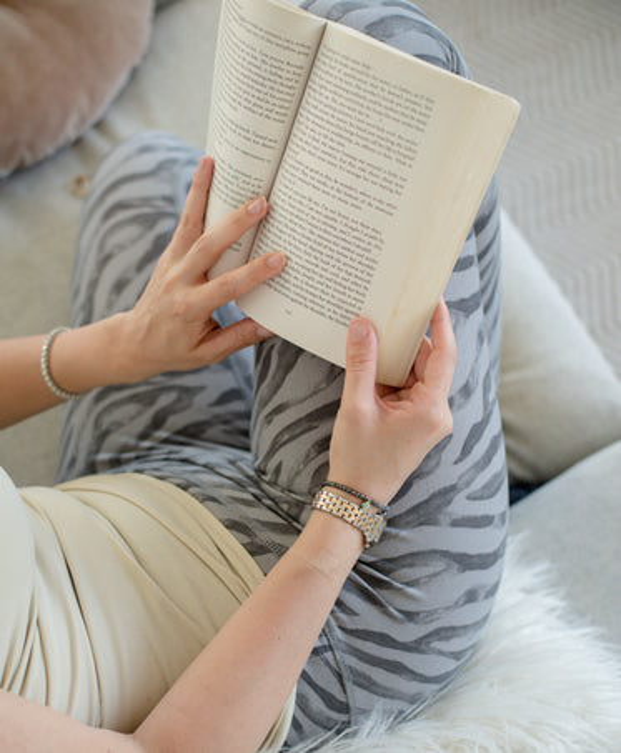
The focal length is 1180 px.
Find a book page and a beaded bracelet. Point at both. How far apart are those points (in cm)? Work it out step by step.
Book page: at (373, 197), depth ≈ 73.5 cm
Beaded bracelet: at (47, 367), depth ≈ 92.1 cm
Difference across the image ≈ 26.7 cm
Depth difference = 92.1 − 73.5 = 18.6 cm
Distance = √(difference across the image² + depth difference²) = √(26.7² + 18.6²) = 32.5 cm
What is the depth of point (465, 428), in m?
0.84
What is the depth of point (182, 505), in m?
0.88
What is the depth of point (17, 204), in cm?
124.2
